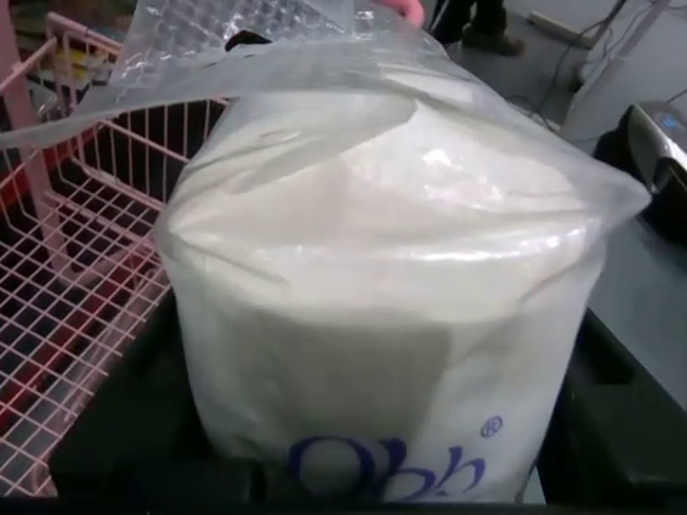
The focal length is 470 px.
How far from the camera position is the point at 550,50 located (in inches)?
77.42

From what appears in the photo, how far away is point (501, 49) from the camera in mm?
1890

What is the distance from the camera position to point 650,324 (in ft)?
4.371

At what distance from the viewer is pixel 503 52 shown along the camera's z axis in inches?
74.38

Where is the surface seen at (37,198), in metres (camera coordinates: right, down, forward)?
(-0.417, -0.081, 0.621)

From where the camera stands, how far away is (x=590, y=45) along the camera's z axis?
2.004 metres

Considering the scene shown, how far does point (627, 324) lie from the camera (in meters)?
1.317

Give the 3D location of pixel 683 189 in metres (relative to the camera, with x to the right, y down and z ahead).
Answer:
(0.979, -0.197, 1.401)

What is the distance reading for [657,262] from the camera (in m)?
1.435

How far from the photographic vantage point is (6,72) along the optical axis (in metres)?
0.498

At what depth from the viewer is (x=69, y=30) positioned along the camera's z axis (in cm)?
53.7

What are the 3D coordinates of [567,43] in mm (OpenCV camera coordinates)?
(934, -898, 2012)
